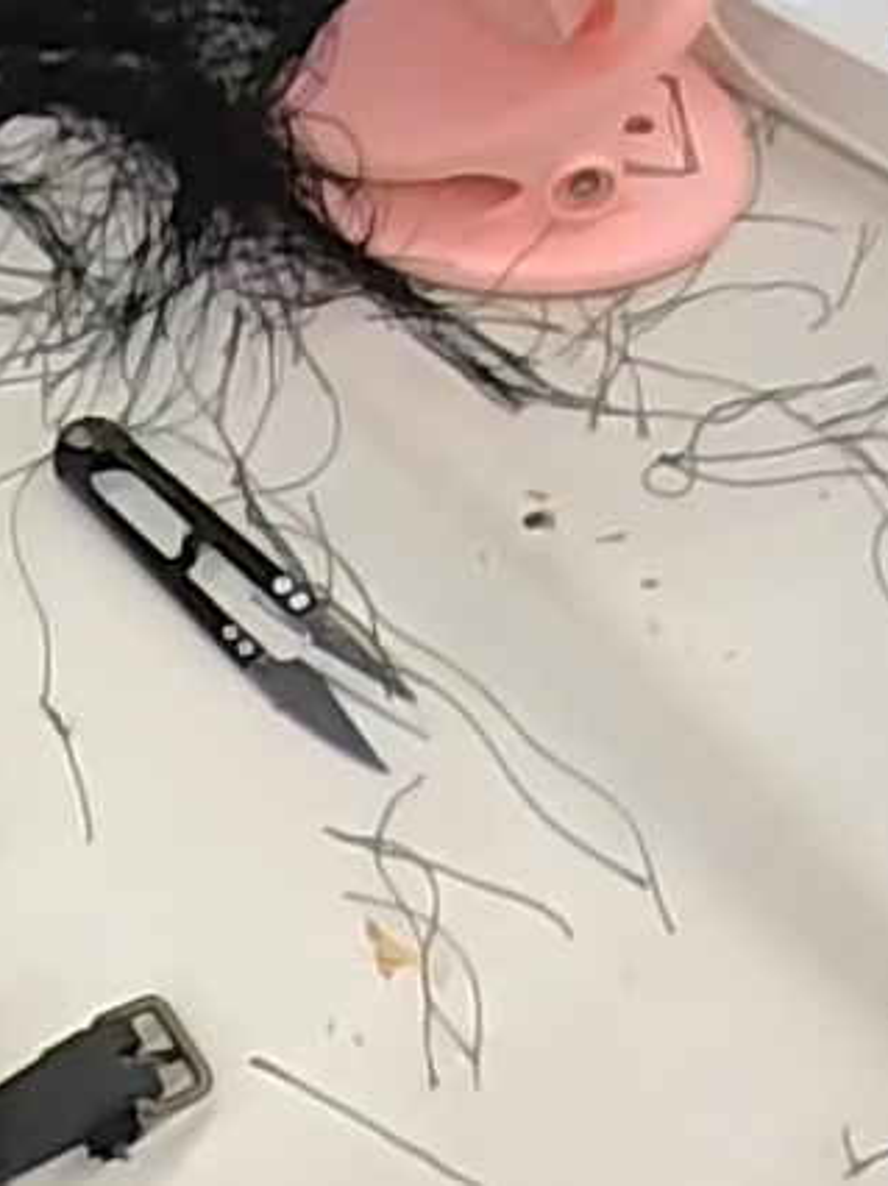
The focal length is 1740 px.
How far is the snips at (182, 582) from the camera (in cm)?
37.5
